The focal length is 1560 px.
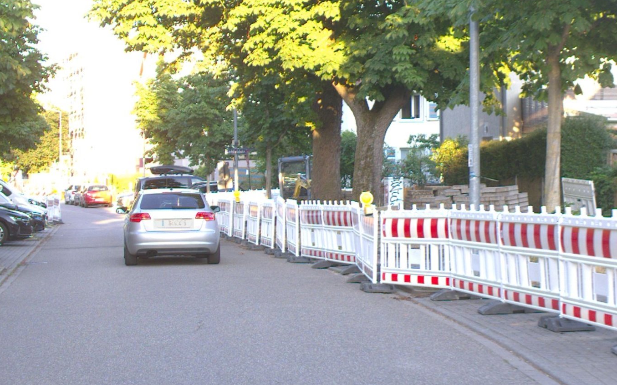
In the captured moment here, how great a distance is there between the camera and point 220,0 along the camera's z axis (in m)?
40.5

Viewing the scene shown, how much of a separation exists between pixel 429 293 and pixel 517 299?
289cm

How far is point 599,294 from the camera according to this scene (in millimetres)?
14214

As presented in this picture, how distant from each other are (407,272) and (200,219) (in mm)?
7525

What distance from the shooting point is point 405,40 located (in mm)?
34430

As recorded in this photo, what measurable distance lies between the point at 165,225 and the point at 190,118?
153 ft

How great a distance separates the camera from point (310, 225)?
29.9m

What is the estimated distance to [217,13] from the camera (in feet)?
134

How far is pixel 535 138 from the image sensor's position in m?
40.6

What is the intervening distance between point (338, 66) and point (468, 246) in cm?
1664

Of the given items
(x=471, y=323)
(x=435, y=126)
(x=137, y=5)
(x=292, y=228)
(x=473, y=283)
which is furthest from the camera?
(x=435, y=126)

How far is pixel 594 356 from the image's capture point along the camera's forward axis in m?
12.7

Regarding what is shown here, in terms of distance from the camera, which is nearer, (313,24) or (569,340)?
(569,340)

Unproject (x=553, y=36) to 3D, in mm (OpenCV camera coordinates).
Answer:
(3234, -2048, 20616)

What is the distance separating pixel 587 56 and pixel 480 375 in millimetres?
9762

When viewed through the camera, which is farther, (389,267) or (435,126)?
(435,126)

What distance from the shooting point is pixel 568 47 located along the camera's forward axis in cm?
2109

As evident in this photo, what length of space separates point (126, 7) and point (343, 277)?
15.6 m

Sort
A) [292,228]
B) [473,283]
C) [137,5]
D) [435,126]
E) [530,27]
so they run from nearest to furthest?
1. [473,283]
2. [530,27]
3. [292,228]
4. [137,5]
5. [435,126]

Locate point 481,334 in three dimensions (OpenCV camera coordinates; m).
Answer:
(1.63, 1.33, 14.69)

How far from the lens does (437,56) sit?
35062mm

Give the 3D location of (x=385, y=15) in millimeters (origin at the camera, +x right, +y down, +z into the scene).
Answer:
(1767, -4041, 35789)
